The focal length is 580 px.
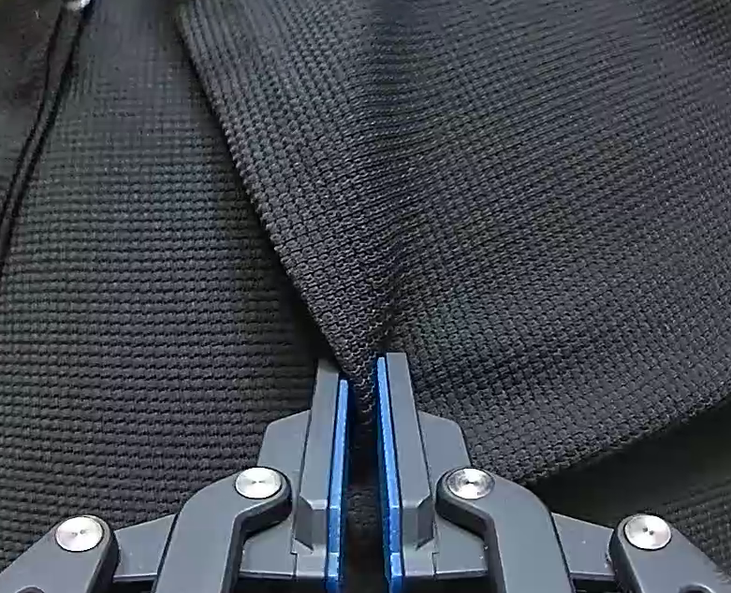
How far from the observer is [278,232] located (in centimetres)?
11.6

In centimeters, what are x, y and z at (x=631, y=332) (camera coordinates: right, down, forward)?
(5.7, 0.9, 11.4)

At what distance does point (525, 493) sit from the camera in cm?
7.6

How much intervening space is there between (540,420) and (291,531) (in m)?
0.057

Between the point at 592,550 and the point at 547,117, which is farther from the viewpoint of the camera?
the point at 547,117

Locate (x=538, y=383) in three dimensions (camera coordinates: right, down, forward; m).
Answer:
(0.035, 0.018, 0.112)

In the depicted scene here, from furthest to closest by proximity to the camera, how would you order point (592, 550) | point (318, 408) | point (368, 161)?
point (368, 161), point (318, 408), point (592, 550)

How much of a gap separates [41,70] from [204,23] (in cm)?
4.7

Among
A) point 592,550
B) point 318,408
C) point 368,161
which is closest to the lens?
point 592,550

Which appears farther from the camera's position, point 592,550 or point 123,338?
point 123,338

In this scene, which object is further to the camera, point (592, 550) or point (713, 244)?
point (713, 244)

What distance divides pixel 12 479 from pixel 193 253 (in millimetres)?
66

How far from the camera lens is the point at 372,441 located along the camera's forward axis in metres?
0.107

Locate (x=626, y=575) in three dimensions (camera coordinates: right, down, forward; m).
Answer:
(0.033, 0.037, 0.062)

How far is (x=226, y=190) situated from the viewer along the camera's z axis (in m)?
0.123

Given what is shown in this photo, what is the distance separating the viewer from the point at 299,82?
123 millimetres

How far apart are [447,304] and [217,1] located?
3.82 inches

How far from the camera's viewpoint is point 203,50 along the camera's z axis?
5.03 inches

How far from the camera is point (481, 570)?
0.222 feet

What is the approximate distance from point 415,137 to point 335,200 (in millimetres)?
24

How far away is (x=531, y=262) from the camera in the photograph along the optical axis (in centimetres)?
11.8

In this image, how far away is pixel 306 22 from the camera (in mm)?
128

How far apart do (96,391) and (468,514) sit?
7.8 cm
